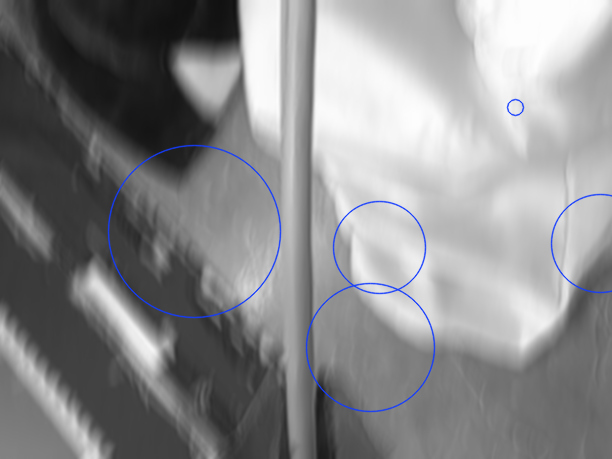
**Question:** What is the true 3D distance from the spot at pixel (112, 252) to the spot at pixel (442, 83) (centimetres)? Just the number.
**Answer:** 21.3

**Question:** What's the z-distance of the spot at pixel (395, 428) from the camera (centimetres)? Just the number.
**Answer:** 38.2

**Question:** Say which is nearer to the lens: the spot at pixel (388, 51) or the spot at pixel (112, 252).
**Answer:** spot at pixel (388, 51)

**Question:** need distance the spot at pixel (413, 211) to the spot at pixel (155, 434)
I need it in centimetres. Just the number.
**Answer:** 19.0

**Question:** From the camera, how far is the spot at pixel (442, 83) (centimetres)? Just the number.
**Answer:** 34.5

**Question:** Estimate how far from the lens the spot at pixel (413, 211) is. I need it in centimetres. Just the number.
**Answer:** 37.3

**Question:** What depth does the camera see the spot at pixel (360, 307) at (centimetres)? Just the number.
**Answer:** 39.6

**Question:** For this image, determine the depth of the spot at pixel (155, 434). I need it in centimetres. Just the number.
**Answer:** 42.1

